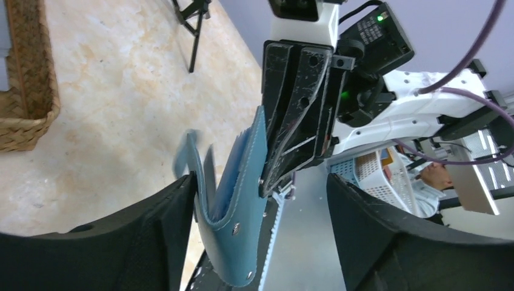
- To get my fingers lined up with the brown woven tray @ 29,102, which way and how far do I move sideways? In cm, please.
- Best guess: 21.0 centimetres to the left.
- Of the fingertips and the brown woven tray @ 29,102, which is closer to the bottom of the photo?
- The fingertips are closer to the bottom edge than the brown woven tray @ 29,102.
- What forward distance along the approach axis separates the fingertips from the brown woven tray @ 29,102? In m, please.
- 0.098 metres from the fingertips.
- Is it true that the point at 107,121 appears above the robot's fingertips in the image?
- Yes.
